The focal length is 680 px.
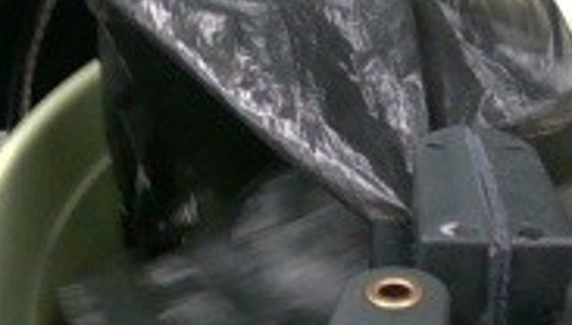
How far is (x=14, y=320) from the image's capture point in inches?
8.33

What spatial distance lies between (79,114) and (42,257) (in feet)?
0.171

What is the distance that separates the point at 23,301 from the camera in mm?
221

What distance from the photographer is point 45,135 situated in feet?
0.810

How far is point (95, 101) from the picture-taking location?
0.260 metres

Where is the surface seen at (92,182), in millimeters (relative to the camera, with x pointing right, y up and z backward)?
(-68, -7, -261)

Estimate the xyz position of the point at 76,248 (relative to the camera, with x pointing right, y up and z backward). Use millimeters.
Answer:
(-71, -29, -253)

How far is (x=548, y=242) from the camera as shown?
0.073 metres

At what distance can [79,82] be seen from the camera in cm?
25.7

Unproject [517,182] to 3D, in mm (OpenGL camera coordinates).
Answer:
(31, -3, -87)

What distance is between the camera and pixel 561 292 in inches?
2.91

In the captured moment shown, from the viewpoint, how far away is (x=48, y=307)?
229 mm

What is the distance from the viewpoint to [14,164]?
23.6cm
